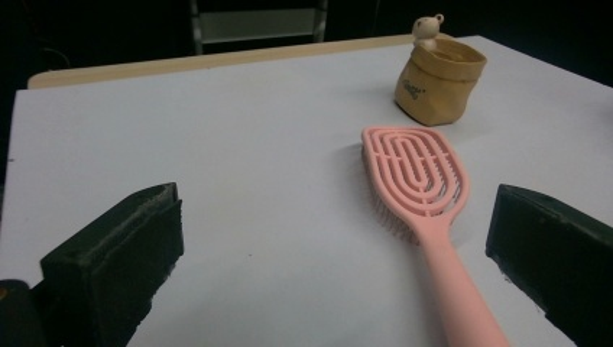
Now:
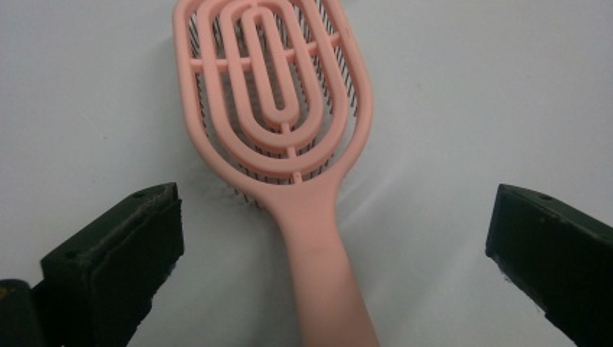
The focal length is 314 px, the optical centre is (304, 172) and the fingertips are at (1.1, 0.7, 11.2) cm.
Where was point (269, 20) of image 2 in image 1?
[409, 144]
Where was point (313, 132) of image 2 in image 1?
[435, 194]
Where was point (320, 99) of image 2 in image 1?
[439, 180]
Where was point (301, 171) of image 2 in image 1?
[429, 211]
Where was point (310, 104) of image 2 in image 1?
[433, 182]
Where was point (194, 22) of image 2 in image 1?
[371, 138]
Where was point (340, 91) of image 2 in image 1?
[450, 178]
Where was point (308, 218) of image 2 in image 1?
[435, 233]
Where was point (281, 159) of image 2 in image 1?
[419, 204]
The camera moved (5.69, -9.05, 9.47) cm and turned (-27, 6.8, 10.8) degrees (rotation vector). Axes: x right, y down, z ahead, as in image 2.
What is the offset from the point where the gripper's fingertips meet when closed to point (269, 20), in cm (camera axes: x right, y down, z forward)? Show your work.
In image 1: (409, 144)
Lens distortion: small
With the camera's turn undone = (409, 144) rotated by (27, -6.8, -10.8) degrees = (360, -40)
Parallax in x = 360 - 269 = 91 px
Pixels from centre = 360 - 304 = 56 px
Depth = (focal length * move right - pixels from centre * move ahead) / parallax = (314 * 5.69 - 56 * 9.47) / 91 = (1786.66 - 530.32) / 91 = 1256.34 / 91 = 13.8 cm
Right of the camera = (x - centre x) * depth / focal length = (269 - 304) * 13.8 / 314 = -1.5 cm
Down from the camera = (y - centre y) * depth / focal length = (20 - 172) * 13.8 / 314 = -6.7 cm
Offset = (right, down, depth) - fingertips = (-1.5, -6.7, 13.8) - (1.1, 0.7, 11.2) = (-2.6, -7.4, 2.6) cm
If I closed now, would that point be between the fingertips? no
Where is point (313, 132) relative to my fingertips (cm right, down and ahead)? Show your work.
In image 1: (435, 194)
Lens distortion: small
With the camera's turn undone = (435, 194) rotated by (27, -6.8, -10.8) degrees = (391, 18)
Parallax in y = 18 - 132 = -114 px
Pixels from centre = 18 - 172 = -154 px
Depth = (focal length * move down - pixels from centre * move ahead) / parallax = (314 * (-9.05) - (-154) * 9.47) / (-114) = (-2841.7 - (-1458.38)) / (-114) = -1383.32 / (-114) = 12.1 cm
Right of the camera = (x - centre x) * depth / focal length = (313 - 304) * 12.1 / 314 = 0.3 cm
Down from the camera = (y - centre y) * depth / focal length = (132 - 172) * 12.1 / 314 = -1.5 cm
Offset = (right, down, depth) - fingertips = (0.3, -1.5, 12.1) - (1.1, 0.7, 11.2) = (-0.8, -2.2, 0.9) cm
If I closed now, would that point be between the fingertips? no
